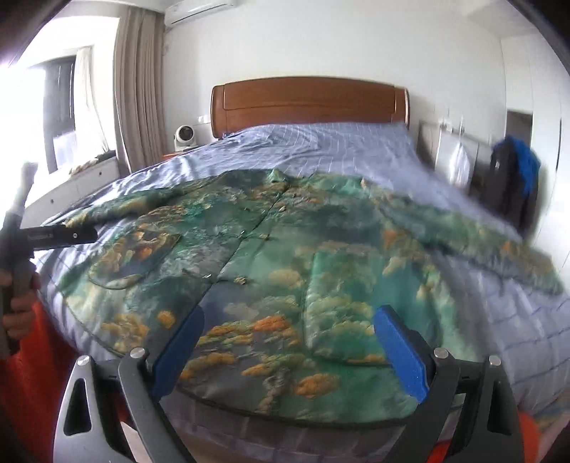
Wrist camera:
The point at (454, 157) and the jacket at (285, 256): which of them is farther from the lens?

point at (454, 157)

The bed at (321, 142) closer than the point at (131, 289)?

No

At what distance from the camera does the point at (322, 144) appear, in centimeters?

134.7

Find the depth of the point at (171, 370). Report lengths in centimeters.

6.5

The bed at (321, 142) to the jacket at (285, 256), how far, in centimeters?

133.1

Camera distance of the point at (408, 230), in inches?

12.8

